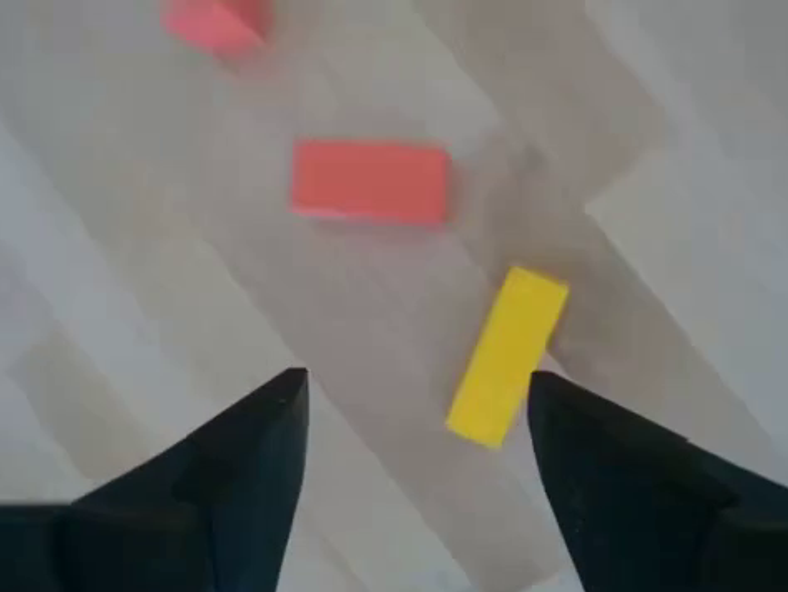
Looking at the image, the yellow block at 506,358 is positioned relative to the larger red block at 369,180 in this vertical direction: down.
If the robot picked up the yellow block at 506,358, it would carry it to the larger red block at 369,180 by moving it to the left in the frame.
